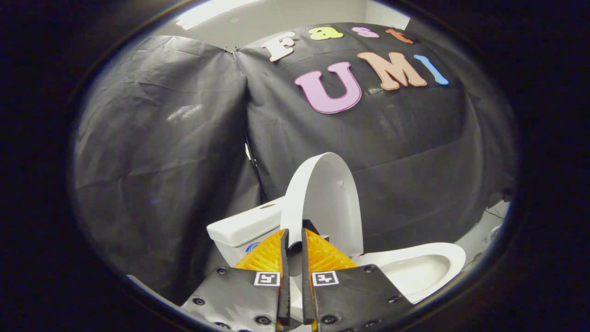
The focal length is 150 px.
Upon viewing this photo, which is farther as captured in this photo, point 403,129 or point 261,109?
point 261,109

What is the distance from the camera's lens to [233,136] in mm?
616

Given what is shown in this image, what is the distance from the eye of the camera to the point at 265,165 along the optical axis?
732 mm

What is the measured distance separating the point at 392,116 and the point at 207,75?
95.3 centimetres

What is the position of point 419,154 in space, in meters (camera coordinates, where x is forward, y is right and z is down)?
(0.514, 0.543, -0.092)

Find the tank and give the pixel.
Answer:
[244,226]

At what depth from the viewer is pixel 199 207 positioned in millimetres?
391

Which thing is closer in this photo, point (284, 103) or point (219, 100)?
point (219, 100)

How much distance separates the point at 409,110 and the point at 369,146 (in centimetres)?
29.8

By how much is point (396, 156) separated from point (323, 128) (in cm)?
35.7

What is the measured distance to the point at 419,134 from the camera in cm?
50.5

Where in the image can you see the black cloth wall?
(161,161)

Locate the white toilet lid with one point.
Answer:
(329, 203)

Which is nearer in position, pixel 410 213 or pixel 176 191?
pixel 176 191

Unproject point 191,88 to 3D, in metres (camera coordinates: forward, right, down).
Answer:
(0.443, -0.478, -0.428)

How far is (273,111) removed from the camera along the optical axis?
0.728 meters

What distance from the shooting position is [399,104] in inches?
20.27

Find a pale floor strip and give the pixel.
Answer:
(486, 233)

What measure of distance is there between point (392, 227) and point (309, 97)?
2.681ft

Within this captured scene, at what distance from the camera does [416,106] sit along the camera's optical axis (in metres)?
0.483

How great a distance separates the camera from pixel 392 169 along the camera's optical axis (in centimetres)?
56.2
